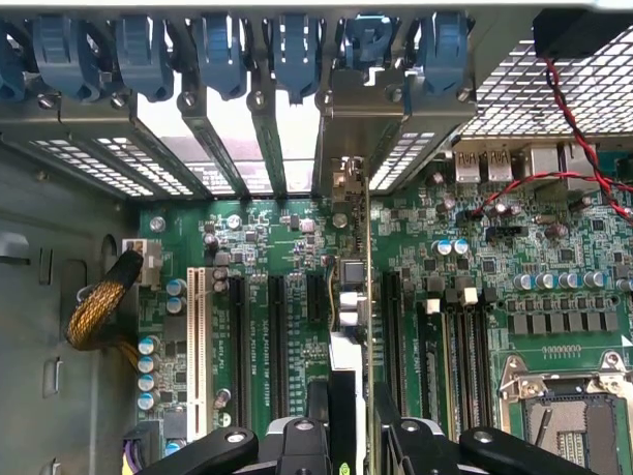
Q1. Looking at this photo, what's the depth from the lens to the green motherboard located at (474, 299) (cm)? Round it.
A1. Roughly 20 cm from the viewpoint.

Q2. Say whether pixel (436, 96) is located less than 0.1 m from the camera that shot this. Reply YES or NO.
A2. NO

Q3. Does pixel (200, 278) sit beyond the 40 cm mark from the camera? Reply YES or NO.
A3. NO

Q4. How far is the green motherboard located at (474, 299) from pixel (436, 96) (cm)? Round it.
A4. Roughly 12 cm.

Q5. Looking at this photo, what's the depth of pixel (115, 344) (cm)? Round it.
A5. Depth: 20 cm.

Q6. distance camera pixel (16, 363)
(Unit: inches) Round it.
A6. The camera is 5 in from pixel (16, 363).

